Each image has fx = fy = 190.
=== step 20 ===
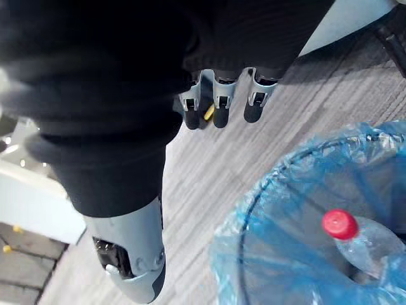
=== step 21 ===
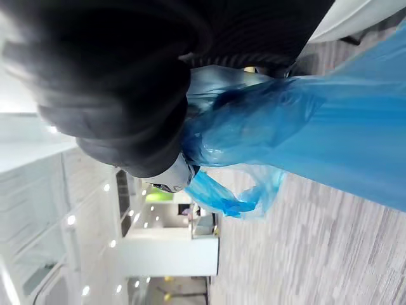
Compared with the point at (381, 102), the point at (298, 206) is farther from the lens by 1.081 m.
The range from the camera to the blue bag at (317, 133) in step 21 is 0.087 m.
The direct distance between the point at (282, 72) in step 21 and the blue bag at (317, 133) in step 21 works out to 0.040 m.
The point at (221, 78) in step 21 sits 0.102 m from the camera.
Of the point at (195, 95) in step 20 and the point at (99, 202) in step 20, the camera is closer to the point at (99, 202) in step 20.
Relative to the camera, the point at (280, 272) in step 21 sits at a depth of 1.363 m.
